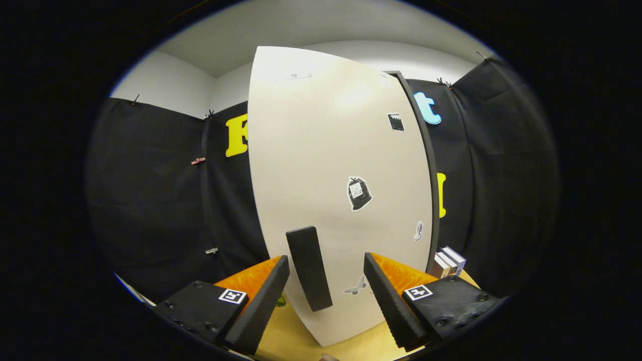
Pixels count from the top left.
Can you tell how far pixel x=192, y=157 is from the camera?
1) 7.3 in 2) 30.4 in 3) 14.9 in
2
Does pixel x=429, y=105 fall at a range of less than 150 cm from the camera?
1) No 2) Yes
2
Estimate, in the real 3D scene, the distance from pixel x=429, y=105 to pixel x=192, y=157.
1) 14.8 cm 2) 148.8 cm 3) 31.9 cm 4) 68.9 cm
2
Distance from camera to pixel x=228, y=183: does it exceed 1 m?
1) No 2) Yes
1
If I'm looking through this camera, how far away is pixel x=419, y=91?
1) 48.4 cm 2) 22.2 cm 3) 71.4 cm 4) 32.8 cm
3
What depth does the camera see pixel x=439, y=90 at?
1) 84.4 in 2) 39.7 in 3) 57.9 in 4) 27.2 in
4
